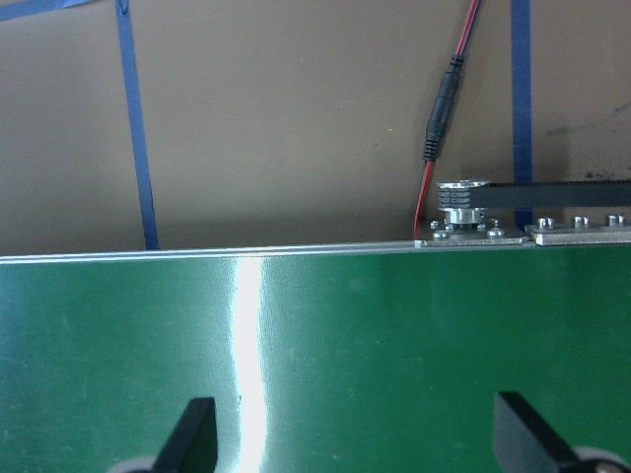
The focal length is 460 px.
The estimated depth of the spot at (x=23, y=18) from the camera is 313 mm.
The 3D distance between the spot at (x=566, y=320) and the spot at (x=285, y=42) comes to 216 mm.
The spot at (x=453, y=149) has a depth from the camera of 265 mm.
